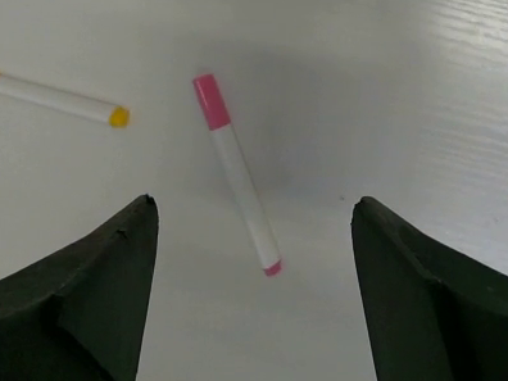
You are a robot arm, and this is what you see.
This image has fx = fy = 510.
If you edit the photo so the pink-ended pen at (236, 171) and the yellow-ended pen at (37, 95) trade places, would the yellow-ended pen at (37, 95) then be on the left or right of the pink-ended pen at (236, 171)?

right

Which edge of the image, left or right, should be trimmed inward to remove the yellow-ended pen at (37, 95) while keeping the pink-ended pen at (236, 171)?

left

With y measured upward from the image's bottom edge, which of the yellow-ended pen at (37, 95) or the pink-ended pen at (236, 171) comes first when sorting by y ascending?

the pink-ended pen

